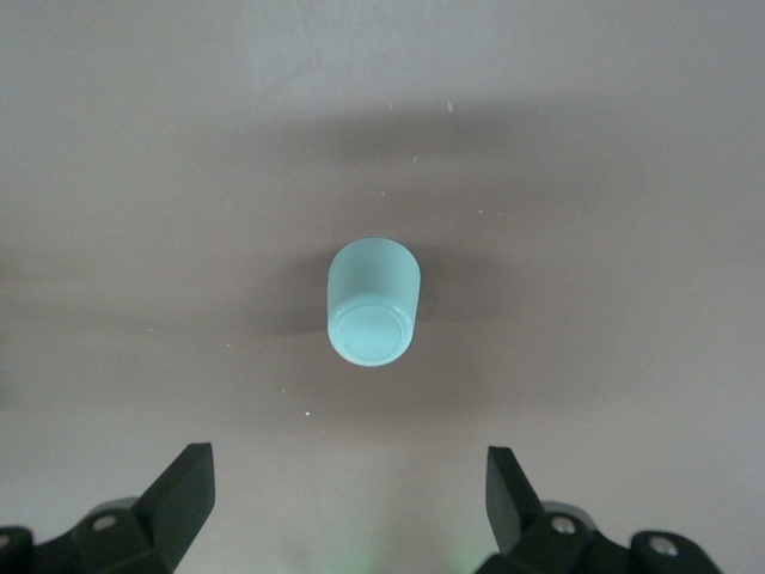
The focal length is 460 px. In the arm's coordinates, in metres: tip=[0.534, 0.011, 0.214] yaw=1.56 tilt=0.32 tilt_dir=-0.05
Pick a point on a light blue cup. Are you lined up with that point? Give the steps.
Light blue cup: pixel (373, 286)
Spot straight below the gripper: (369, 277)
Offset right in the picture ≈ 0.003 m
Offset up in the picture ≈ -0.003 m
Picture right, in the arm's axes = (cos(yaw), sin(yaw)) = (cos(1.56), sin(1.56)) = (0.011, 1.000)
Picture up, in the arm's axes = (-sin(yaw), cos(yaw)) = (-1.000, 0.011)
Move = offset right * picture right + offset up * picture up = 0.003 * (0.011, 1.000) + (-0.003) * (-1.000, 0.011) = (0.003, 0.003) m
New position = tip + move = (0.534, 0.011) + (0.003, 0.003) = (0.537, 0.014) m
Length of the move = sqrt(0.003^2 + 0.003^2) = 0.004 m
Lined up (within 0.02 m)? 0.004 < 0.02, so yes
